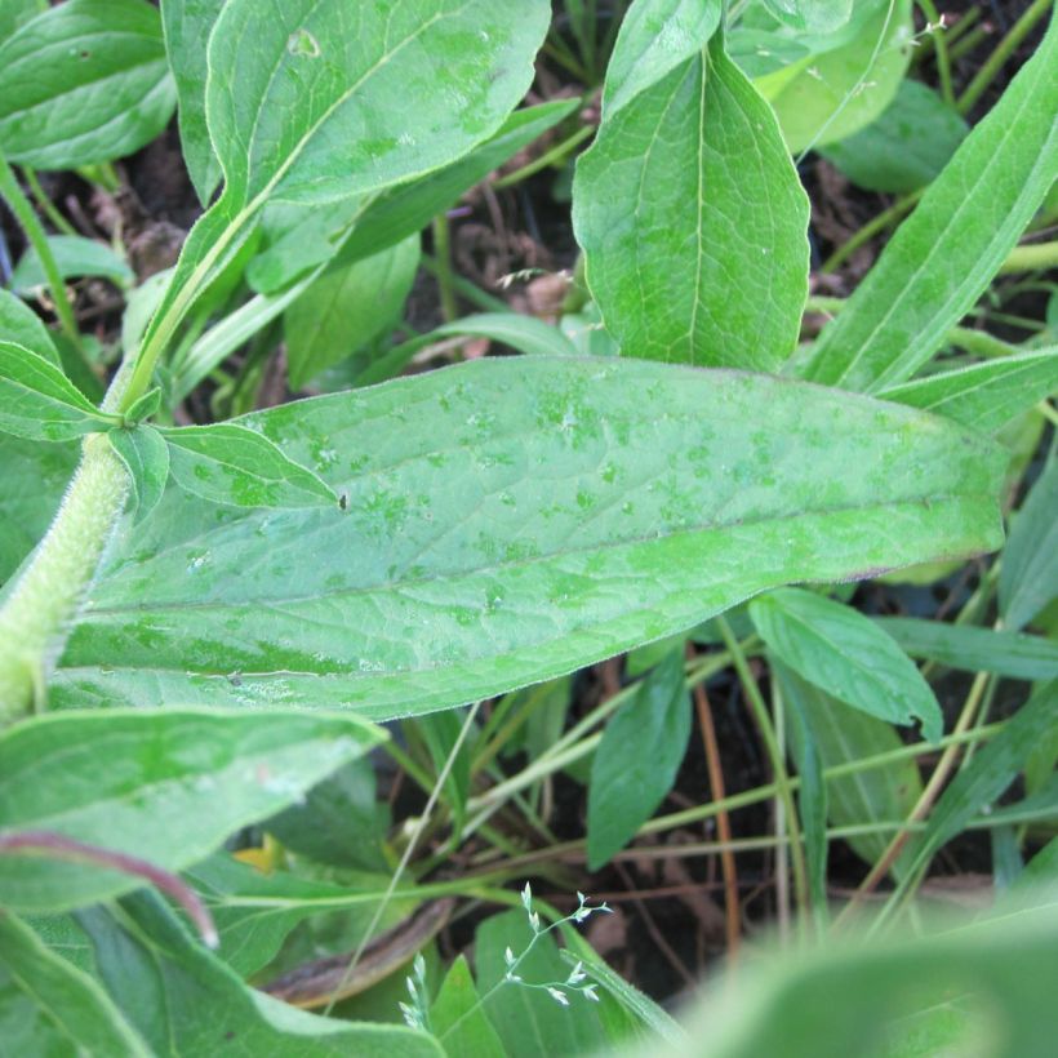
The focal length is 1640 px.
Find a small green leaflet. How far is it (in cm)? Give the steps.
Position in the image: (638, 759)
Opposite edges: (591, 870), (681, 650)
Size in pixels = √((681 - 591)² + (870 - 650)²) = 238 px
True size ≈ 3.9 cm
Depth = focal length × true size / size in pixels = 1640 × 3.9 / 238 = 26.9 cm
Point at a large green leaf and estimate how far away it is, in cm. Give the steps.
Position in the image: (521, 532)
Opposite edges: (76, 628), (999, 448)
Size in pixels = √((999 - 76)² + (628 - 448)²) = 940 px
True size ≈ 12.4 cm
Depth = focal length × true size / size in pixels = 1640 × 12.4 / 940 = 21.6 cm
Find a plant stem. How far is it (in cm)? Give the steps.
Position in the image: (773, 756)
Opposite edges: (721, 617), (807, 908)
Size in pixels = √((807 - 721)² + (908 - 617)²) = 303 px
True size ≈ 5.3 cm
Depth = focal length × true size / size in pixels = 1640 × 5.3 / 303 = 28.7 cm
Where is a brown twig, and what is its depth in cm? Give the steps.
Position in the image: (721, 817)
Opposite edges: (688, 644), (737, 954)
Size in pixels = √((737 - 688)² + (954 - 644)²) = 314 px
True size ≈ 5.8 cm
Depth = focal length × true size / size in pixels = 1640 × 5.8 / 314 = 30.3 cm
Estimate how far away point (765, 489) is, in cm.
21.5
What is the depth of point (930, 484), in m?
0.217
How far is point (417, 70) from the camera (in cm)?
21.4
